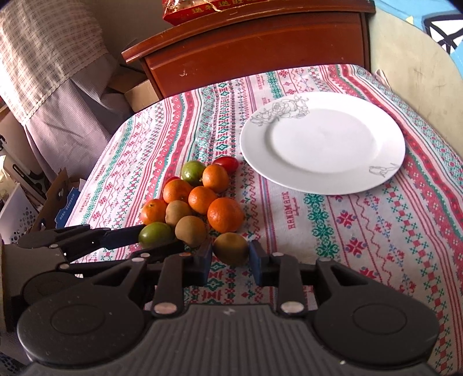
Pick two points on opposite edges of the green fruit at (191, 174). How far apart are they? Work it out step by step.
True span ≈ 2.7 cm
Edges: (189, 183), (195, 160)
Span in pixels = √((195 − 189)² + (183 − 160)²) = 24 px
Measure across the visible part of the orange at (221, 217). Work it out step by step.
True span ≈ 2.9 cm
Edges: (210, 224), (240, 207)
Span in pixels = √((240 − 210)² + (224 − 207)²) = 34 px
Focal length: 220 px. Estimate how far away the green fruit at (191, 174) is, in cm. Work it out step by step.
Distance from the camera = focal length × true span / span in pixels = 220 × 2.7 / 24 = 24.8 cm
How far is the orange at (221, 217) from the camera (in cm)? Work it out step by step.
Distance from the camera = focal length × true span / span in pixels = 220 × 2.9 / 34 = 18.8 cm
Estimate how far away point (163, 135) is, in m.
0.362
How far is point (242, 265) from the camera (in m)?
0.170
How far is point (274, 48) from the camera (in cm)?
32.1
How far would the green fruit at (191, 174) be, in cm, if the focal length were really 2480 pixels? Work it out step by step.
Distance from the camera = focal length × true span / span in pixels = 2480 × 2.7 / 24 = 279.0 cm
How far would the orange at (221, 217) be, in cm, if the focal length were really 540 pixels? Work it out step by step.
Distance from the camera = focal length × true span / span in pixels = 540 × 2.9 / 34 = 46.1 cm
